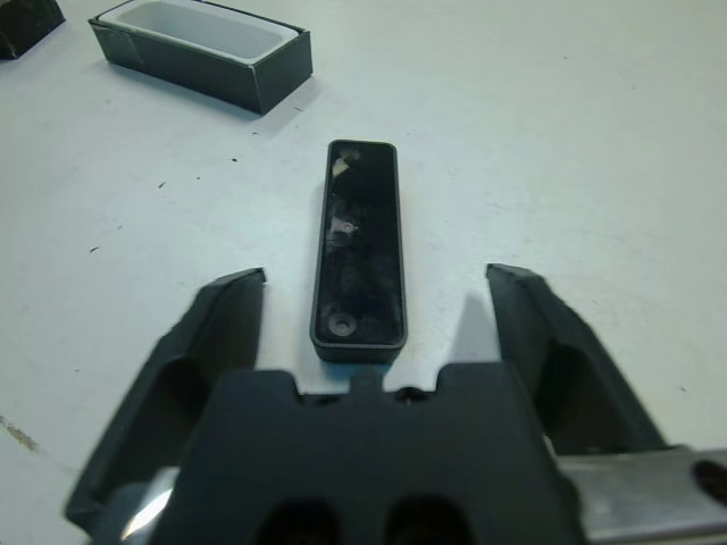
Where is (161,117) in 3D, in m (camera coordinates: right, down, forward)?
(-0.102, -0.083, 0.160)

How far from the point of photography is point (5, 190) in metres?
0.131

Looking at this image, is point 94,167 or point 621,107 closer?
point 94,167

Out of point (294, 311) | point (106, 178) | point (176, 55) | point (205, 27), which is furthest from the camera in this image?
point (205, 27)

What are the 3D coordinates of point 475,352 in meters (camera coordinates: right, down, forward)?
(0.033, 0.020, 0.111)

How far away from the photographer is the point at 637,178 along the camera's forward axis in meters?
0.166

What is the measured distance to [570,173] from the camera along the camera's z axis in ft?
0.537

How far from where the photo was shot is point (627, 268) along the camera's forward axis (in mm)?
135

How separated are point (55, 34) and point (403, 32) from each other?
0.726ft

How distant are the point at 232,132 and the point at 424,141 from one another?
0.092m

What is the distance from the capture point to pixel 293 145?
15.8 cm

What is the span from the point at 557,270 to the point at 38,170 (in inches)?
8.54

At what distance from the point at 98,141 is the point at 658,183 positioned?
0.265 metres

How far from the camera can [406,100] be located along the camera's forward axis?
18.5 cm

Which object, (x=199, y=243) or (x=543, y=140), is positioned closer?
(x=199, y=243)

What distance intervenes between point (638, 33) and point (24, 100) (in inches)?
16.48

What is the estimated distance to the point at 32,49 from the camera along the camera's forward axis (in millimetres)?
187

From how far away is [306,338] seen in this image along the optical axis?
109 mm

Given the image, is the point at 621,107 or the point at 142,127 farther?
the point at 621,107

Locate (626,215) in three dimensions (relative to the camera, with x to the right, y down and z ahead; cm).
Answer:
(11.4, -3.4, 15.2)

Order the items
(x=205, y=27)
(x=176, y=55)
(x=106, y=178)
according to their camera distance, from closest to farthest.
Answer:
1. (x=106, y=178)
2. (x=176, y=55)
3. (x=205, y=27)

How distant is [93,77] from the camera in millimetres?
174

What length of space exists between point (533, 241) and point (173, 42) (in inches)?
7.44
